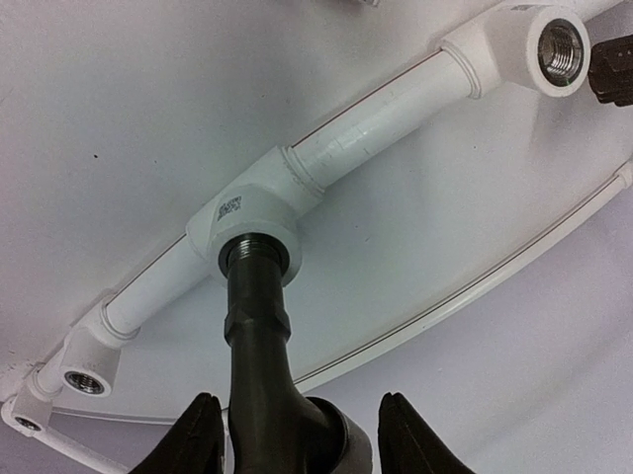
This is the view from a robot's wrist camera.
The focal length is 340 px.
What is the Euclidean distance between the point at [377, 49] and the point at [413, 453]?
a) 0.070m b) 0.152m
b
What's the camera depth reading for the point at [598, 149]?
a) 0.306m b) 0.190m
a
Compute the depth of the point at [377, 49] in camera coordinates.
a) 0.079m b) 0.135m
b
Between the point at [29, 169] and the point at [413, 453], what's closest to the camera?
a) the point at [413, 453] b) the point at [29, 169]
a
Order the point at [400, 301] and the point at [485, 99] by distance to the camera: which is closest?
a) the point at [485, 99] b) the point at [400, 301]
a
